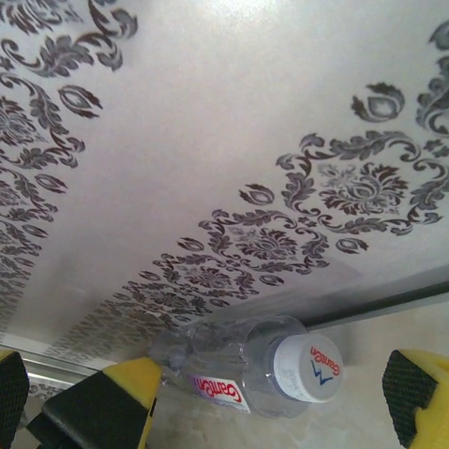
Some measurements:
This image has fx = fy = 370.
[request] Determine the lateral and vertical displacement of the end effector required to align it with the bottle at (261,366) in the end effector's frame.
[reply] The alignment correction needed for the bottle at (261,366) in the gripper's own frame is 0.03 m to the right and 0.08 m down.
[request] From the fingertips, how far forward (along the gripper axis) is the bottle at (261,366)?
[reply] Projected onto the approach axis, the distance from the fingertips to the bottle at (261,366) comes to 0.07 m.
